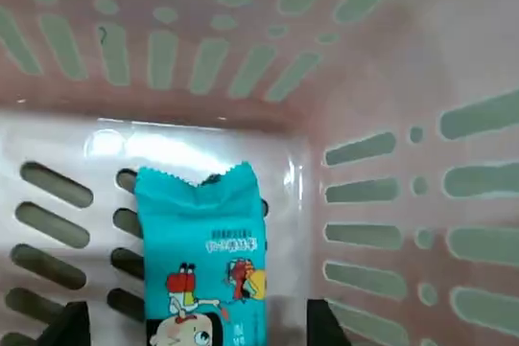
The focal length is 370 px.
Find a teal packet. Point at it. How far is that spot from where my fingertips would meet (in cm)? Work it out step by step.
Where the fingertips would meet: pixel (201, 303), depth ≈ 15.6 cm
Teal packet: pixel (204, 229), depth ≈ 14.1 cm
Ahead = object depth - fingertip depth = 14.1 - 15.6 = -1.5 cm
Right of the fingertips ≈ 0.2 cm
Down from the fingertips ≈ -3.3 cm
Straight-line distance = √(ahead² + right² + down²) = √((-1.5)² + 0.2² + (-3.3)²) = 3.6 cm
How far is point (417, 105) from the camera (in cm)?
10.7
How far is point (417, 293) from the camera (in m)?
0.104
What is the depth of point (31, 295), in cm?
16.2
